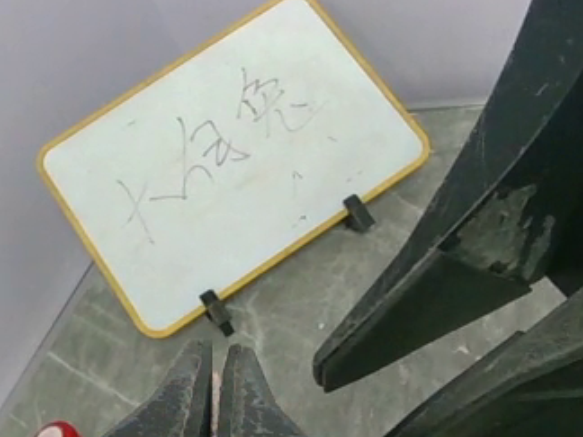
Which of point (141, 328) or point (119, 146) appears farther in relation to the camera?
point (119, 146)

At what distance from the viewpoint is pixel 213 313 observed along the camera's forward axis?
57.6 cm

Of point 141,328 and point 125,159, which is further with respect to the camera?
point 125,159

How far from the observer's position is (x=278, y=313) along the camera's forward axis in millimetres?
591

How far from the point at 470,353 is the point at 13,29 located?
497mm

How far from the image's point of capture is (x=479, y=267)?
0.184m

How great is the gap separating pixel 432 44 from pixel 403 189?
0.174 metres

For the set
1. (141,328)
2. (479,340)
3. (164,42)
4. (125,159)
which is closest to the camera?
(479,340)

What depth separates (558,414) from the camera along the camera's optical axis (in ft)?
0.573

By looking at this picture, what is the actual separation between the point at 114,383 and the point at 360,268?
23.5 cm

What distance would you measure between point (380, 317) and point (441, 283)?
0.018 metres

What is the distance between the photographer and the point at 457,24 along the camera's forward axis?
0.703 m

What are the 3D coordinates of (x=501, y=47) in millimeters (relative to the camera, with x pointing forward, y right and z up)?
(704, 201, 163)

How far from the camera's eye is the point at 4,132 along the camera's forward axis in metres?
0.653

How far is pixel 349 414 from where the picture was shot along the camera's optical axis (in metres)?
0.498

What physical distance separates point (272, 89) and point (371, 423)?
0.316 meters

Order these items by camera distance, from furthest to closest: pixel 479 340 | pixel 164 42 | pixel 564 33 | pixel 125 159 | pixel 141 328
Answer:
pixel 164 42 > pixel 125 159 > pixel 141 328 > pixel 479 340 > pixel 564 33

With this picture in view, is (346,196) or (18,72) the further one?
(18,72)

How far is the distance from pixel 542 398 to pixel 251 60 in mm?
541

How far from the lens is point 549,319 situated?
15.0 centimetres

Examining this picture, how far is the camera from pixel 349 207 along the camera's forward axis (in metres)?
0.605

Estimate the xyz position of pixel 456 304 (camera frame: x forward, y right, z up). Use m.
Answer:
(0.189, 0.044, -0.023)

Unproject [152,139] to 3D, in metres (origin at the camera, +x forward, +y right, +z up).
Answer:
(0.637, -0.126, 0.071)
